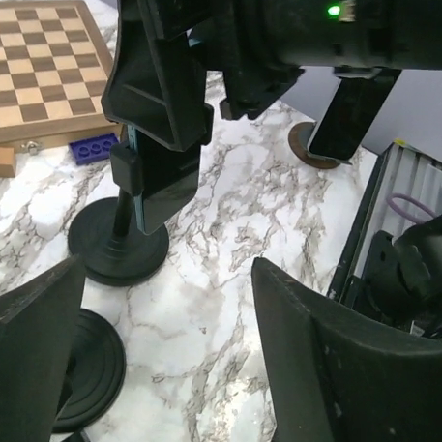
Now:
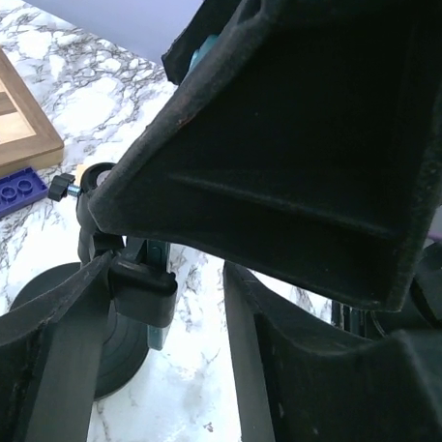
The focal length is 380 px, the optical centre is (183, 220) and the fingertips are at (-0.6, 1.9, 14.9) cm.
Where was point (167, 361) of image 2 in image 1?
[183, 279]
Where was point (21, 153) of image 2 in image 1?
[108, 122]
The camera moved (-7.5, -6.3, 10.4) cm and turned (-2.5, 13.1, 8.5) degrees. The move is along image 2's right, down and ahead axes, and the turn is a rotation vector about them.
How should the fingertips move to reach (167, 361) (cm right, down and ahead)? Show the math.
In image 1: (183, 279)
Lens distortion: small
Without the rotation = (183, 279) rotated by (2.5, -13.1, -8.5) degrees = (103, 269)
Shift in y = 269 − 361 = -92 px
Pixels from centre = 269 − 220 = 49 px
Depth = (focal length × move down − pixels from centre × move ahead) / shift = (380 × (-6.3) − 49 × 10.4) / (-92) = (-2394 − 509.6) / (-92) = -2903.6 / (-92) = 31.6 cm
Right of the camera = (x − centre x) × depth / focal length = (167 − 183) × 31.6 / 380 = -1.3 cm
Down from the camera = (y − centre y) × depth / focal length = (361 − 220) × 31.6 / 380 = 11.7 cm
Offset = (right, down, depth) − fingertips = (-1.3, 11.7, 31.6) − (-0.6, 1.9, 14.9) = (-0.7, 9.8, 16.7) cm
Between the fingers? no
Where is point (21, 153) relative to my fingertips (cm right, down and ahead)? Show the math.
In image 1: (108, 122)
Lens distortion: small
Without the rotation = (108, 122) rotated by (2.5, -13.1, -8.5) degrees = (-6, 116)
Shift in y = 116 − 153 = -37 px
Pixels from centre = 116 − 220 = -104 px
Depth = (focal length × move down − pixels from centre × move ahead) / shift = (380 × (-6.3) − (-104) × 10.4) / (-37) = (-2394 − (-1081.6)) / (-37) = -1312.4 / (-37) = 35.5 cm
Right of the camera = (x − centre x) × depth / focal length = (21 − 183) × 35.5 / 380 = -15.1 cm
Down from the camera = (y − centre y) × depth / focal length = (153 − 220) × 35.5 / 380 = -6.3 cm
Offset = (right, down, depth) − fingertips = (-15.1, -6.3, 35.5) − (-0.6, 1.9, 14.9) = (-14.5, -8.2, 20.6) cm
Between the fingers? no
